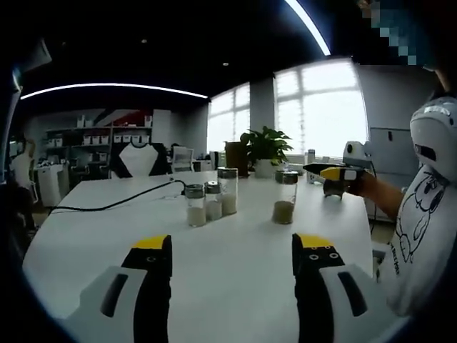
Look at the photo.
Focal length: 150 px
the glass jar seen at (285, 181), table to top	11.9 cm
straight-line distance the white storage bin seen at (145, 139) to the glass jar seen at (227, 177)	509.9 cm
